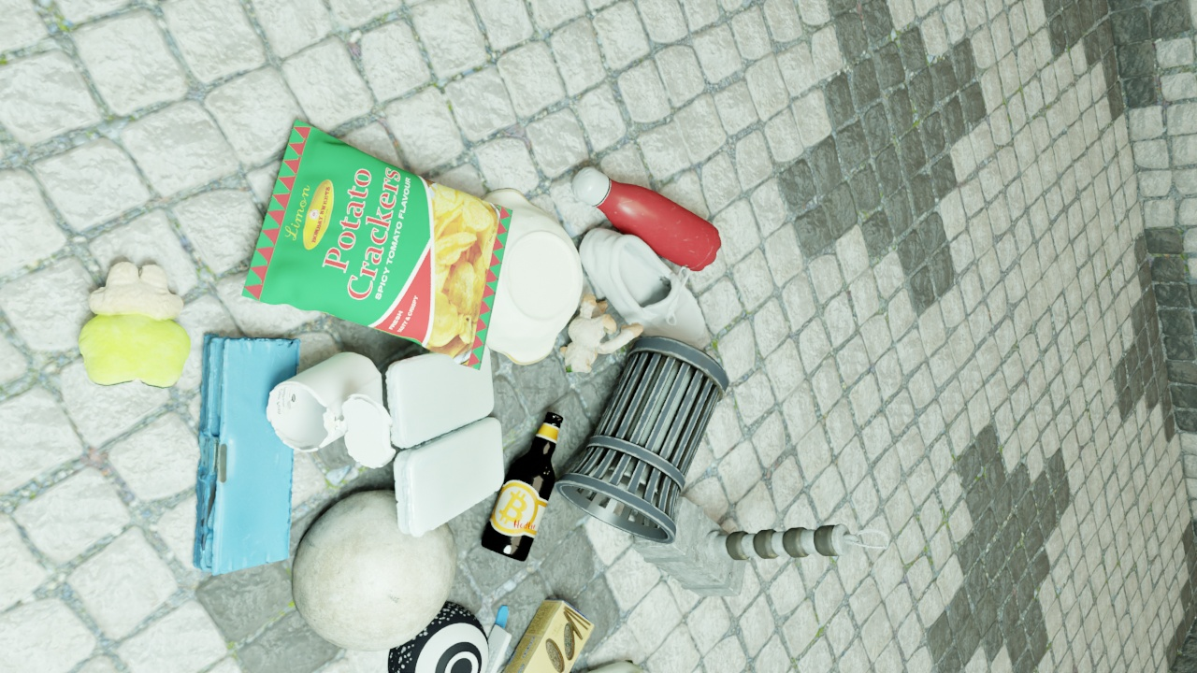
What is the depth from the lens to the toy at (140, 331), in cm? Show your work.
Edge pixels: (124, 260), (124, 382)
Real span parallel to the image plane ≈ 11.2 cm
Span in the image = 382 - 260 = 122 px
Focal length ≈ 860 px
Distance = focal length * real span / span in the image = 860 * 11.2 / 122 = 79.0 cm
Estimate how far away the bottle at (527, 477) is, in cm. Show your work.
Edge pixels: (557, 413), (501, 554)
Real span parallel to the image plane ≈ 18.6 cm
Span in the image = sqrt((557 - 501)^2 + (554 - 413)^2) = 152 px
Distance = focal length * real span / span in the image = 860 * 18.6 / 152 = 105.2 cm
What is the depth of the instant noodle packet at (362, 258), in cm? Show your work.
Edge pixels: (268, 207), (498, 278)
Real span parallel to the image plane ≈ 25.3 cm
Span in the image = sqrt((498 - 268)^2 + (278 - 207)^2) = 241 px
Distance = focal length * real span / span in the image = 860 * 25.3 / 241 = 90.3 cm
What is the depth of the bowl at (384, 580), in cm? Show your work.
Edge pixels: (292, 568), (456, 568)
Real span parallel to the image plane ≈ 17.4 cm
Span in the image = 456 - 292 = 164 px
Distance = focal length * real span / span in the image = 860 * 17.4 / 164 = 91.2 cm
